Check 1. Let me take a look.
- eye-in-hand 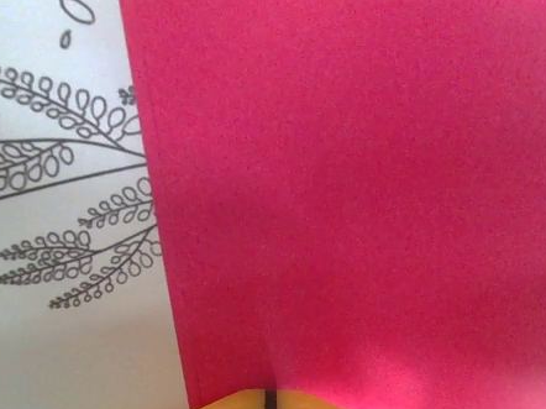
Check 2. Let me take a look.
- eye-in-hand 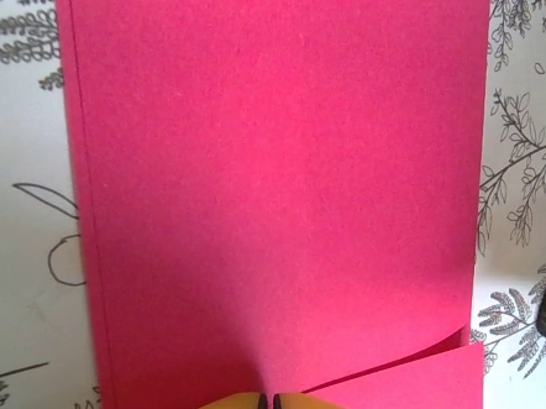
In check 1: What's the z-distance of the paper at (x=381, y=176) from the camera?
0.091 m
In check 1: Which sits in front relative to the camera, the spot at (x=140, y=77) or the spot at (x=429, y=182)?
the spot at (x=140, y=77)
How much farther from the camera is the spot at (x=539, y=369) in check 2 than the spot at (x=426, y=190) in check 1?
0.061 m
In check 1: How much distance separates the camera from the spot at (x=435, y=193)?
0.099 m
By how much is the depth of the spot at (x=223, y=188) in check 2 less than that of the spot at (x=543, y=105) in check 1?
0.024 m
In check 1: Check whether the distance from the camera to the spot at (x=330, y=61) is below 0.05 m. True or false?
false
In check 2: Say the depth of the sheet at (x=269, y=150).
0.089 m
